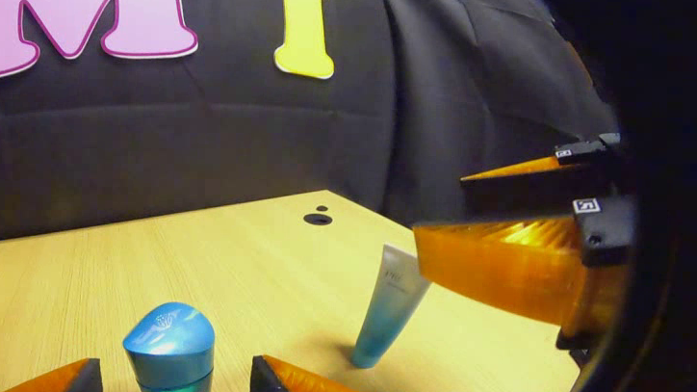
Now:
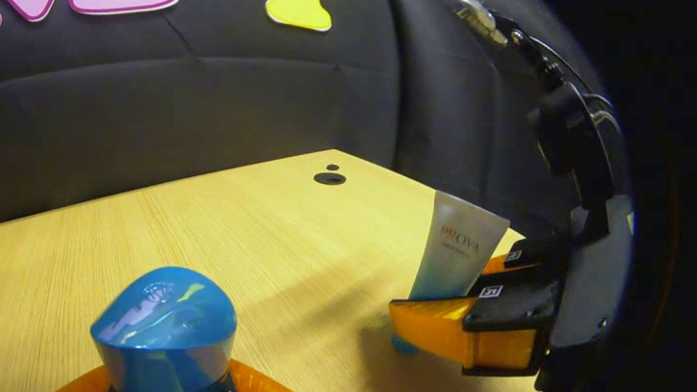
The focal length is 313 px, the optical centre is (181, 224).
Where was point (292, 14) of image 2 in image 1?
[298, 63]
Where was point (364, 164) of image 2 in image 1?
[351, 206]
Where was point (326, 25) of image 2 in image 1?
[329, 73]
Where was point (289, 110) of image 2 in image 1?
[287, 153]
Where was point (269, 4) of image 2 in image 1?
[278, 52]
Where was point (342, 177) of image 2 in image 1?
[329, 218]
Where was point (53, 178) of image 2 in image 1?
[71, 202]
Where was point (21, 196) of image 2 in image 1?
[40, 216]
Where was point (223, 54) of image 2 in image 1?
[232, 101]
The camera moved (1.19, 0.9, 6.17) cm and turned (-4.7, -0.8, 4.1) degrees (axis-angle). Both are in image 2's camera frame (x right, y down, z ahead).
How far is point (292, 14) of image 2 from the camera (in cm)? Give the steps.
In image 1: (298, 63)
Lens distortion: too large to triangulate
Depth by eye ≈ 37.7 cm
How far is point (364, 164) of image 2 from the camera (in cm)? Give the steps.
In image 1: (351, 206)
Lens distortion: too large to triangulate
Depth by eye ≈ 50.7 cm
